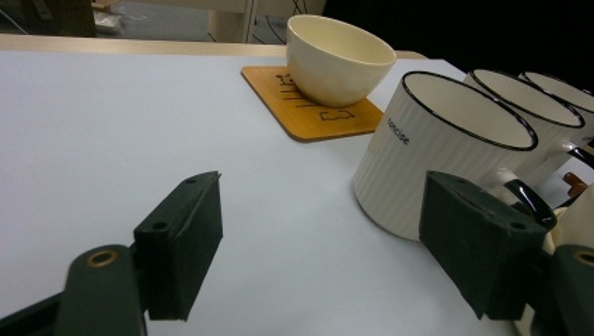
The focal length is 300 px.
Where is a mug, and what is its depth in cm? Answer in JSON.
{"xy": [449, 130], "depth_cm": 16.3}
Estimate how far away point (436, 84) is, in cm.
22.4
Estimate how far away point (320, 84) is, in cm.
30.3
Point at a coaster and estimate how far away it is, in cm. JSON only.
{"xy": [313, 122], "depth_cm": 30.2}
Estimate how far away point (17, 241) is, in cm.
15.2
